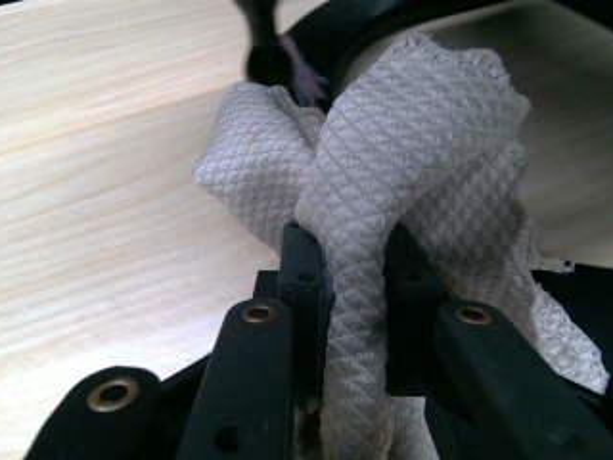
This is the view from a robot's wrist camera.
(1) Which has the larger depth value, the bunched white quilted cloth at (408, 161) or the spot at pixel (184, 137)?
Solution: spot at pixel (184, 137)
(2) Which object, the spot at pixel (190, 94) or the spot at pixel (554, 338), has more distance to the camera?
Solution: spot at pixel (190, 94)
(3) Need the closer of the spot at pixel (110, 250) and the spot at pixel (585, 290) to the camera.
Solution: spot at pixel (585, 290)
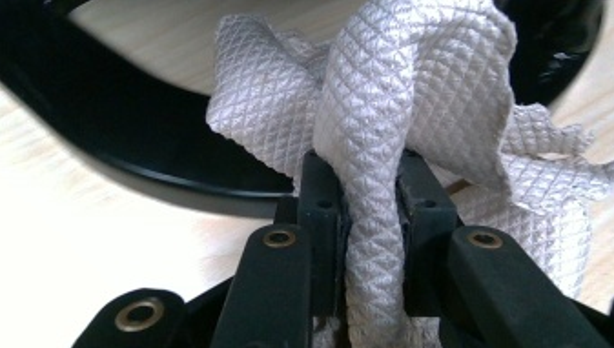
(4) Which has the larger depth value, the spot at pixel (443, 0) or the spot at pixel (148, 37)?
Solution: spot at pixel (148, 37)
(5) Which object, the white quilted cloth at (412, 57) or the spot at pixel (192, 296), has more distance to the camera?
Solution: spot at pixel (192, 296)
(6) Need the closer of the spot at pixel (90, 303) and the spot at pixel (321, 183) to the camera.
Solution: spot at pixel (321, 183)
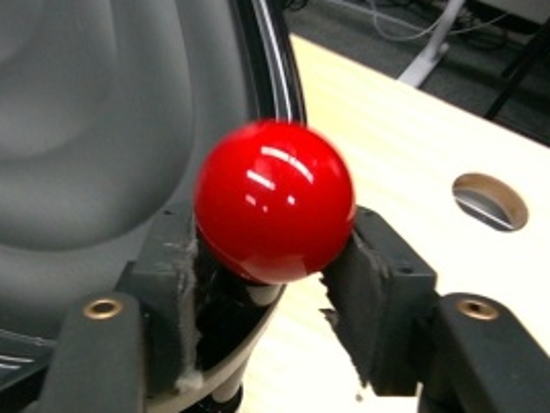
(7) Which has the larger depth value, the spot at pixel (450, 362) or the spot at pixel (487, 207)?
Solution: spot at pixel (487, 207)
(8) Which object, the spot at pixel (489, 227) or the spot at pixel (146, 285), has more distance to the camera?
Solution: spot at pixel (489, 227)
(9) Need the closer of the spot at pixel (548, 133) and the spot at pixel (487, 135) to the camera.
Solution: spot at pixel (487, 135)
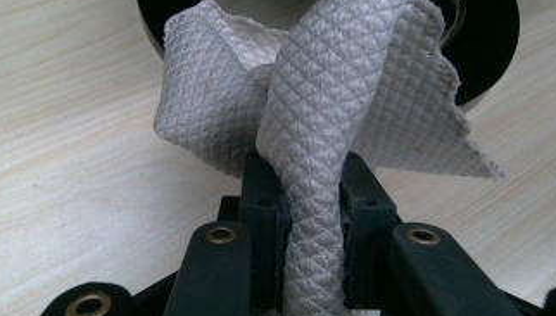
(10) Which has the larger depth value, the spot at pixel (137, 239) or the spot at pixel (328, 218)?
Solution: spot at pixel (137, 239)
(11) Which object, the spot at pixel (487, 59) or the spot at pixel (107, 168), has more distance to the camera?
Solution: spot at pixel (487, 59)
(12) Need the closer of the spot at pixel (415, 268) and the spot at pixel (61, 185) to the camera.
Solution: spot at pixel (415, 268)
